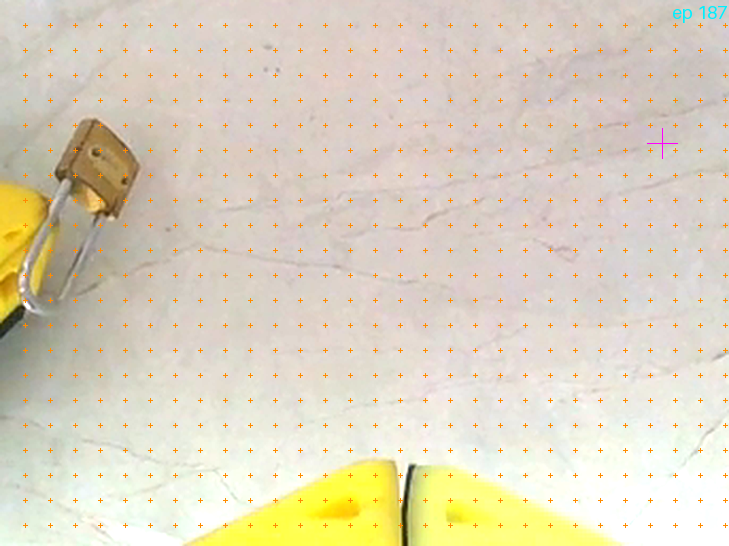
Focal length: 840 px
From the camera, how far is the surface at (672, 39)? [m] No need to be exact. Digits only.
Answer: 0.31
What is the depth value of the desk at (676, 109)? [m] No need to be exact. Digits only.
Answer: 0.31
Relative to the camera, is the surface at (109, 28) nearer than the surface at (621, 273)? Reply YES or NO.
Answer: NO
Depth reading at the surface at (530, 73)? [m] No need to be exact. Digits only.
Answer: 0.32
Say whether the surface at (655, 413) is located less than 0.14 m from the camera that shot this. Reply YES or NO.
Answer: NO
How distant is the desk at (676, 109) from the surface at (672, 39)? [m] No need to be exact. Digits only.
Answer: 0.03
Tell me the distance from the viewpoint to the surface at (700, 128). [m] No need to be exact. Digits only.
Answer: 0.31
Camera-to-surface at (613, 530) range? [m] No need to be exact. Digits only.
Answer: 0.29
